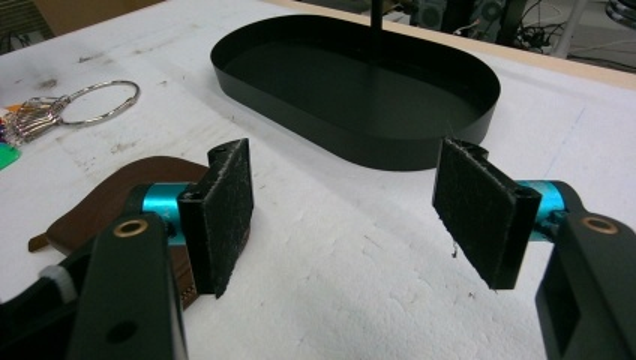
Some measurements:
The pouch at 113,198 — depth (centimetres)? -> Roughly 20.2 cm from the viewpoint.
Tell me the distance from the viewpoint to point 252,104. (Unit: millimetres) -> 302 mm from the camera.
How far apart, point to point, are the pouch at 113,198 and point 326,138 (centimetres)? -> roughly 14.8 cm
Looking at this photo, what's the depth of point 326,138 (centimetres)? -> 24.9 cm from the camera.
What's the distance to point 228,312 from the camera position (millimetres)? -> Its depth is about 172 mm.
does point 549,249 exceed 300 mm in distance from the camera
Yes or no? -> No.
